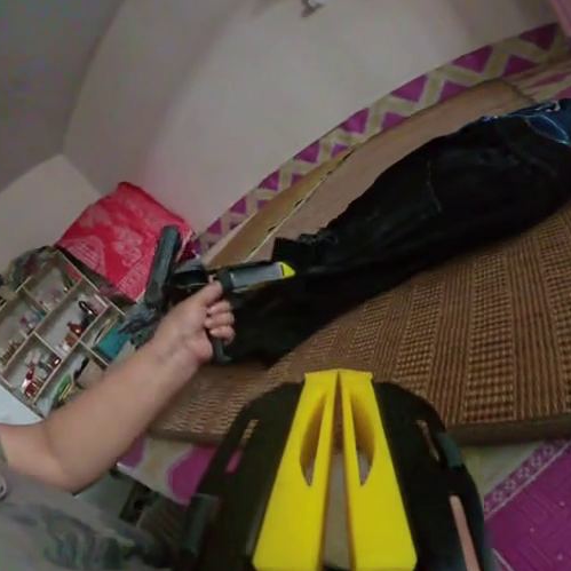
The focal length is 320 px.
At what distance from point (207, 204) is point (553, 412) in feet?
10.913

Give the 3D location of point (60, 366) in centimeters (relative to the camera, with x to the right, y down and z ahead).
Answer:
(-226.1, 64.2, 277.7)

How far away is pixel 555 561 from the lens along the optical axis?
9.0cm

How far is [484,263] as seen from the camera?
34.1cm

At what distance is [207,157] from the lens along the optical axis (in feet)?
9.440

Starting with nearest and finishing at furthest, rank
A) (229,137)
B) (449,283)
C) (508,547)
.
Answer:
(508,547)
(449,283)
(229,137)

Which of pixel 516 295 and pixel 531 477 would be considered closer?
pixel 531 477

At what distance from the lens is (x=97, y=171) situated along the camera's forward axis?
353.2 cm

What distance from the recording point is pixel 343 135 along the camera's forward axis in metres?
2.229

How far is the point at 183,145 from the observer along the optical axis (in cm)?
290.1

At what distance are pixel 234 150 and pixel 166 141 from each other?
74.5 cm

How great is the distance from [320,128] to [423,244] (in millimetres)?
2195

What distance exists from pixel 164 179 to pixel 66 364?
2.055 meters

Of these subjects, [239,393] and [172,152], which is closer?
[239,393]

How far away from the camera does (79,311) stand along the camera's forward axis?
10.091 feet

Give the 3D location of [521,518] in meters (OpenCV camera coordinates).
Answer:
(0.142, 0.134, 0.124)

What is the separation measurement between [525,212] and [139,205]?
364.2cm

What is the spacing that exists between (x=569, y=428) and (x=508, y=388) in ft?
0.194

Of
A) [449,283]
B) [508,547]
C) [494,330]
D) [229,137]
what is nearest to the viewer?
[508,547]

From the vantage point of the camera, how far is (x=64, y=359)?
2822 millimetres

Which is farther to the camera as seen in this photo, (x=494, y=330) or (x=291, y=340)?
(x=291, y=340)

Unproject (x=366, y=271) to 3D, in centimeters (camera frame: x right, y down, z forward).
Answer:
(11.3, -2.2, 45.3)

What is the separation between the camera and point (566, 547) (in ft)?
0.300
